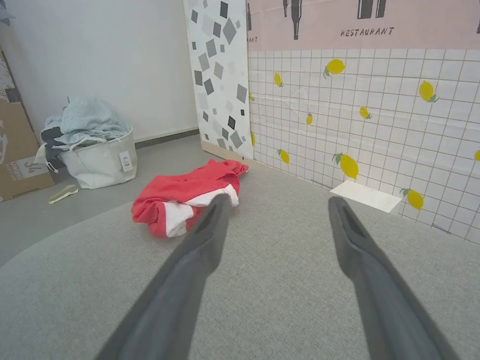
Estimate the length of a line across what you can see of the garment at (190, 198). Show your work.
Physical size ≈ 16.3 cm
Opposite edges: (132, 217), (239, 183)
Apparent size = √((239 - 132)² + (217 - 183)²) = 112 px
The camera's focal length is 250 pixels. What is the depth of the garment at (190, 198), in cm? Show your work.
Depth = focal length × physical size / apparent size = 250 × 16.3 / 112 = 36.4 cm
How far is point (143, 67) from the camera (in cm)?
170.3
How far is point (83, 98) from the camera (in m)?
1.255
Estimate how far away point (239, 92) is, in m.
1.297
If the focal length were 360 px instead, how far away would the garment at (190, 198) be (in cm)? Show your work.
Depth = focal length × physical size / apparent size = 360 × 16.3 / 112 = 52.4 cm
